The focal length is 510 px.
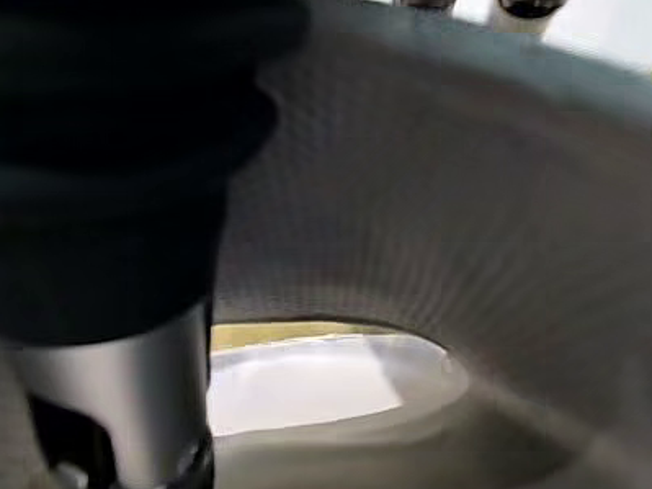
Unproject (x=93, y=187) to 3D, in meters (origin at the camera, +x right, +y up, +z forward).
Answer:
(-0.023, 0.006, 0.051)

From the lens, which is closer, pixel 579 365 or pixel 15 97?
pixel 15 97

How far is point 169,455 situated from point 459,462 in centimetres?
6.3

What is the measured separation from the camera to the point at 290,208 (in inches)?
3.31

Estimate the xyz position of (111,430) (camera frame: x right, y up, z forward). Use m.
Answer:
(-0.029, -0.025, 0.069)

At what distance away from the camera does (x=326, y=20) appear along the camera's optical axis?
0.225 ft

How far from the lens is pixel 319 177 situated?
0.264 ft

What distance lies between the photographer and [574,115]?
0.079 m

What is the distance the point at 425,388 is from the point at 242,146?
86 millimetres

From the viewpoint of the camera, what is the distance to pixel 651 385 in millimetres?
95

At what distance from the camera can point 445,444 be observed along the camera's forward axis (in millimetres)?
114

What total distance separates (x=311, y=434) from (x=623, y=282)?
0.229 ft

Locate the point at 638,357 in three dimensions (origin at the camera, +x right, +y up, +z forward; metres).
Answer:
(0.055, -0.020, 0.094)

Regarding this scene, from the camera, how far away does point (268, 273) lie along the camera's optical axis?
3.80 inches

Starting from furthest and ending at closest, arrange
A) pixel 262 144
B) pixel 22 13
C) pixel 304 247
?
pixel 304 247 → pixel 262 144 → pixel 22 13

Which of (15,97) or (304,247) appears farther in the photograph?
(304,247)

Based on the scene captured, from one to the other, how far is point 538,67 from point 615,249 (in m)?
0.033

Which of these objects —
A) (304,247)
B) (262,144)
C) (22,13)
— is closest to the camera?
(22,13)

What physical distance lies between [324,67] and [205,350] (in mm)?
44

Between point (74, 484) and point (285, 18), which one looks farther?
point (74, 484)

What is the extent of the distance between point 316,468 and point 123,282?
0.066m

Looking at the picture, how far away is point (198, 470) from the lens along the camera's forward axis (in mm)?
82

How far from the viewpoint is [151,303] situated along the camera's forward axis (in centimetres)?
6.2
